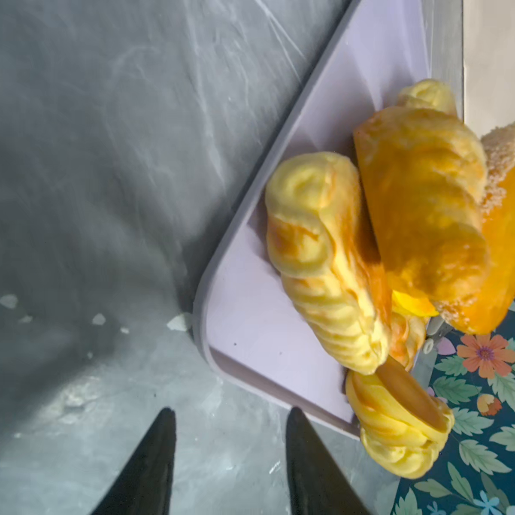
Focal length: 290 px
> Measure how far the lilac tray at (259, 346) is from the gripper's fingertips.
7cm
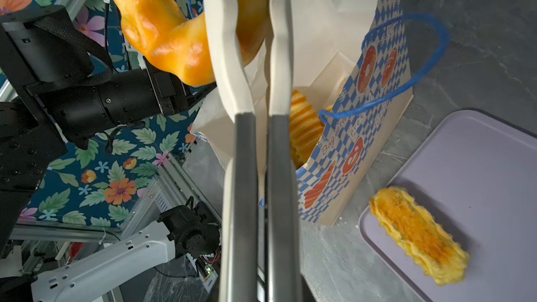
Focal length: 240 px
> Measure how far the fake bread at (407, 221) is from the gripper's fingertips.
36cm
